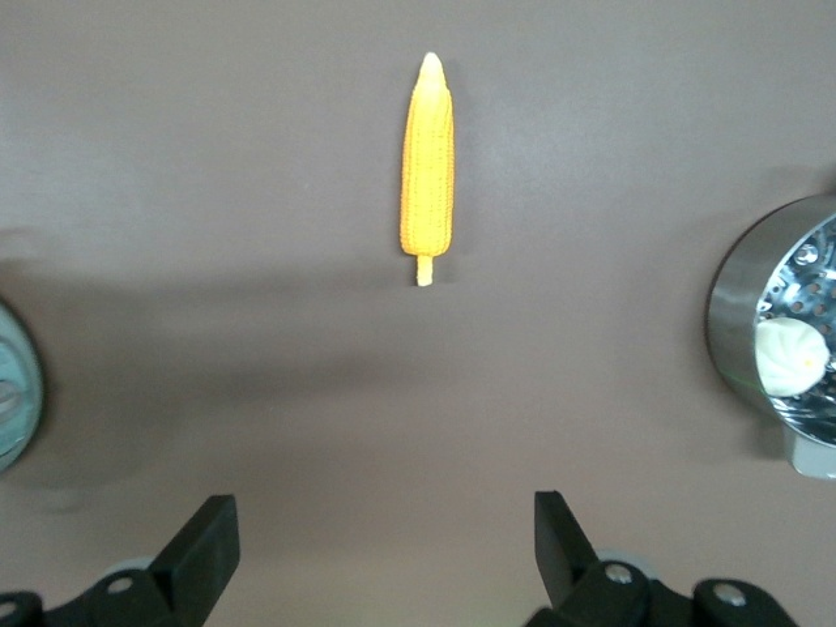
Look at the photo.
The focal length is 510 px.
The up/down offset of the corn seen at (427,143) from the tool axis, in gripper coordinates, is 17.9 centimetres up.
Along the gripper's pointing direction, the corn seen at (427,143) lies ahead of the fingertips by 31.0 centimetres.
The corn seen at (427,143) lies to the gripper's right.
